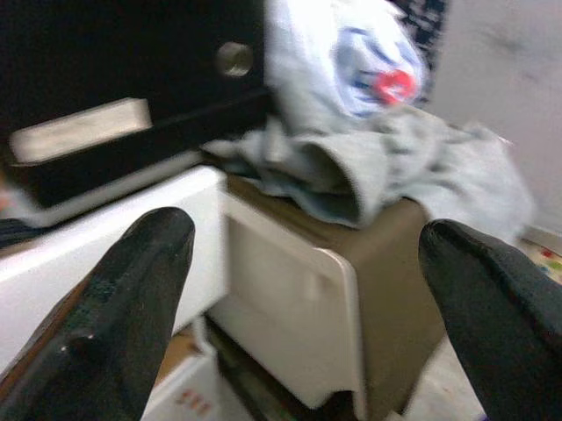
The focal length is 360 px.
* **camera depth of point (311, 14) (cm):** 38.1
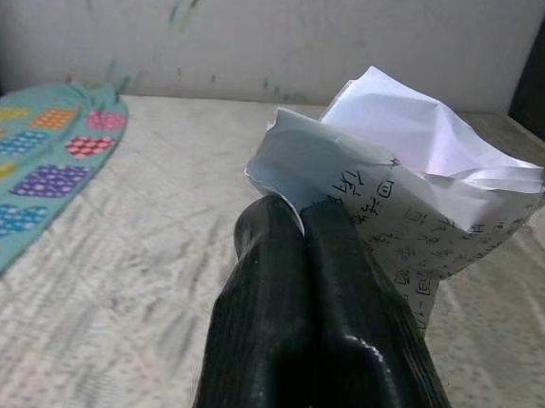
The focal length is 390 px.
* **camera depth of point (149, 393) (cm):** 45.0
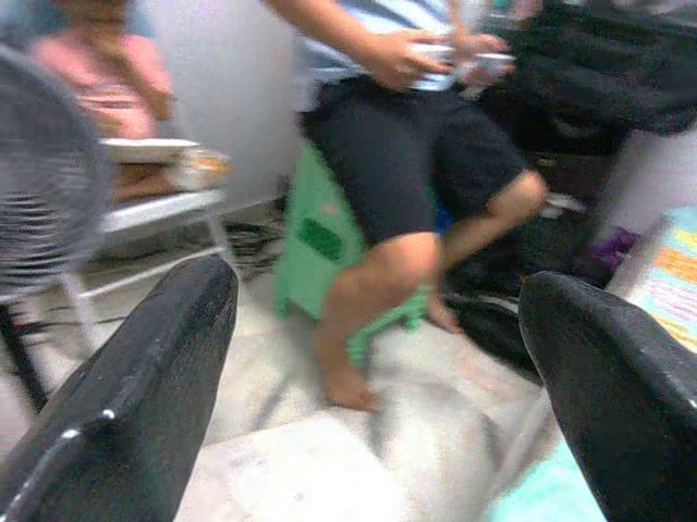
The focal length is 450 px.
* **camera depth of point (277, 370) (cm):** 110.1
